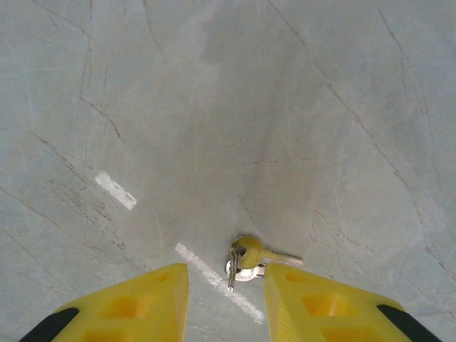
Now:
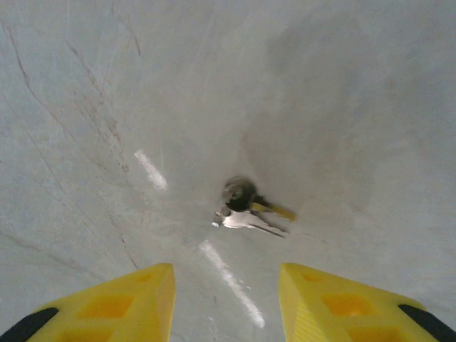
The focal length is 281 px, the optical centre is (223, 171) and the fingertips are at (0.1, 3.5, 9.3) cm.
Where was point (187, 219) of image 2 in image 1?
[195, 281]
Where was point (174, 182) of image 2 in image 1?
[177, 250]
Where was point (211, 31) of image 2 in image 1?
[193, 107]
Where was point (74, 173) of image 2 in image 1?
[64, 259]
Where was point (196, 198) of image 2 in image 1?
[201, 261]
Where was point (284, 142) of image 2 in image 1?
[282, 198]
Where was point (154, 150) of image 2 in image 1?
[150, 225]
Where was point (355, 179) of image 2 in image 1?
[352, 219]
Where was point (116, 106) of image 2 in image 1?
[101, 189]
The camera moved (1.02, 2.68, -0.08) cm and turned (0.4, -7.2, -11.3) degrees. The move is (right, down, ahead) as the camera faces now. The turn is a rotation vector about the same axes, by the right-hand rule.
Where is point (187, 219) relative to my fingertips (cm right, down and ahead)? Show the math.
Same point in image 1: (195, 281)
Lens distortion: small
Without the rotation = (195, 281) rotated by (-0.4, 7.2, 11.3) degrees = (209, 278)
Shift in y = 278 − 219 = 59 px
Pixels from centre = 278 − 171 = 107 px
Depth = (focal length × move down − pixels from centre × move ahead) / shift = (281 × 2.68 − 107 × (-0.08)) / 59 = (753.08 − (-8.56)) / 59 = 761.64 / 59 = 12.9 cm
Right of the camera = (x − centre x) × depth / focal length = (187 − 223) × 12.9 / 281 = -1.7 cm
Down from the camera = (y − centre y) × depth / focal length = (219 − 171) × 12.9 / 281 = 2.2 cm
Offset = (right, down, depth) − fingertips = (-1.7, 2.2, 12.9) − (0.1, 3.5, 9.3) = (-1.8, -1.3, 3.6) cm
Between the fingers? no
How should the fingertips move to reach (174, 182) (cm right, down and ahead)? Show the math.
Same point in image 1: (177, 250)
Lens distortion: small
Without the rotation = (177, 250) rotated by (-0.4, 7.2, 11.3) degrees = (198, 244)
Shift in y = 244 − 182 = 62 px
Pixels from centre = 244 − 171 = 73 px
Depth = (focal length × move down − pixels from centre × move ahead) / shift = (281 × 2.68 − 73 × (-0.08)) / 62 = (753.08 − (-5.84)) / 62 = 758.92 / 62 = 12.2 cm
Right of the camera = (x − centre x) × depth / focal length = (174 − 223) × 12.2 / 281 = -2.1 cm
Down from the camera = (y − centre y) × depth / focal length = (182 − 171) × 12.2 / 281 = 0.5 cm
Offset = (right, down, depth) − fingertips = (-2.1, 0.5, 12.2) − (0.1, 3.5, 9.3) = (-2.2, -3.0, 2.9) cm
Between the fingers? no
